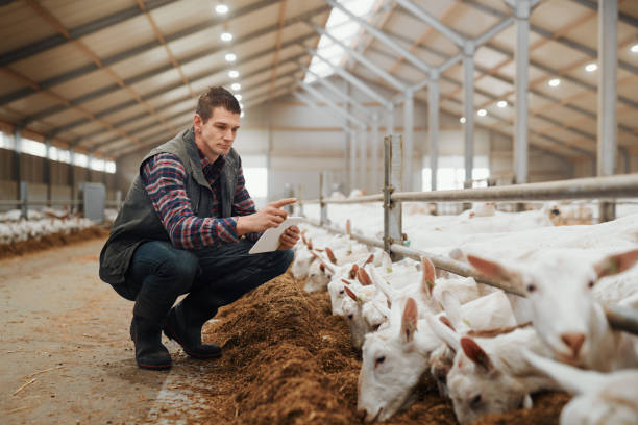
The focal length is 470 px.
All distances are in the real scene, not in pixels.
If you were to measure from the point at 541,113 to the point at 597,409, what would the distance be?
20147mm

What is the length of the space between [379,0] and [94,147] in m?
13.6

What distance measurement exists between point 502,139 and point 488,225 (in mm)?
19388

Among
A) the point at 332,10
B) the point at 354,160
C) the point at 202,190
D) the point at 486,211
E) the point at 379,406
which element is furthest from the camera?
the point at 354,160

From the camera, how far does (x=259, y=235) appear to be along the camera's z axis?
117 inches

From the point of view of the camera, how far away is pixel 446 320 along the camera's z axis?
5.62 ft

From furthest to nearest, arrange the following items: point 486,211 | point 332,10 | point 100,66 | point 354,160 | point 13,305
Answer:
point 354,160, point 332,10, point 100,66, point 486,211, point 13,305

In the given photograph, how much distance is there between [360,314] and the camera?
2.40 metres

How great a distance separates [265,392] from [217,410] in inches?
11.6

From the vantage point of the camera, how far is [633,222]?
2820 millimetres

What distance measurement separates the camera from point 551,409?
1270mm

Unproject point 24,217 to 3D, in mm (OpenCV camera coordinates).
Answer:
(-7061, 112, 11320)

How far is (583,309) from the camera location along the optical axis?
117 centimetres

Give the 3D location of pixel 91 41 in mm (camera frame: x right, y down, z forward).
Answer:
(-4956, -3731, 10273)

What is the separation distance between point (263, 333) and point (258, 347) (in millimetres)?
178

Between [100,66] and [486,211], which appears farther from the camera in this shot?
[100,66]

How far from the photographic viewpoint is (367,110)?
19422mm

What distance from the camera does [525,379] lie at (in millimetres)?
1422

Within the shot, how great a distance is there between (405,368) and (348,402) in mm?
253

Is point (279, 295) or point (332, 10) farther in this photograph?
point (332, 10)

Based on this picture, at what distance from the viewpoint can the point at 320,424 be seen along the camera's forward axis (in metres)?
1.42

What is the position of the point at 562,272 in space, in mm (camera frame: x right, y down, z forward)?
(627, 154, 1216)

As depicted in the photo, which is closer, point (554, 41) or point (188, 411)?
point (188, 411)
